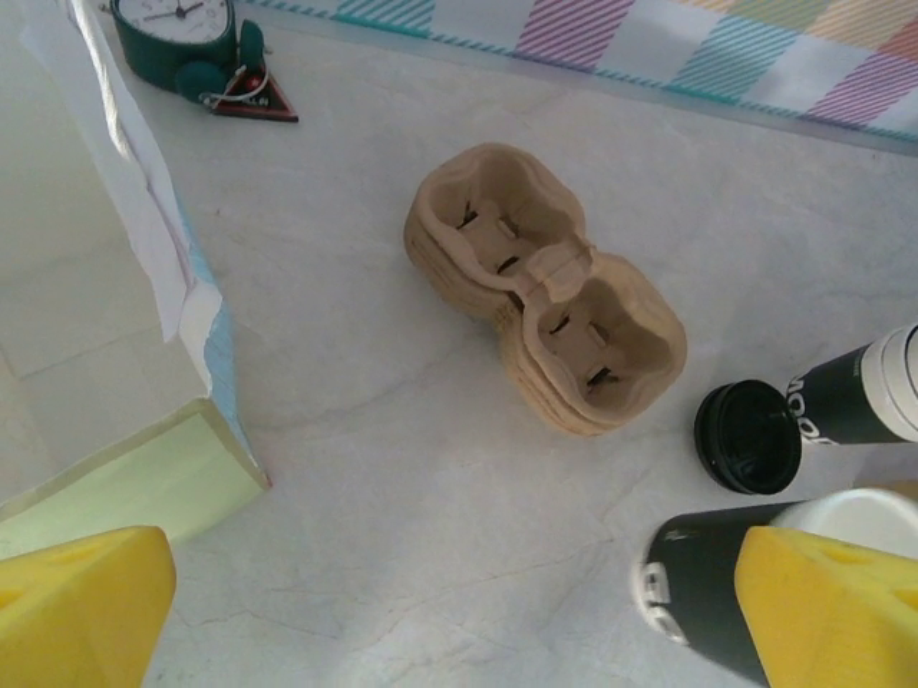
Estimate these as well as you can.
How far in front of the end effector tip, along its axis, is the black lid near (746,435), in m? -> 0.310
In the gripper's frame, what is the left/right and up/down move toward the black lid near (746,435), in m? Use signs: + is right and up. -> [+0.241, -0.194]
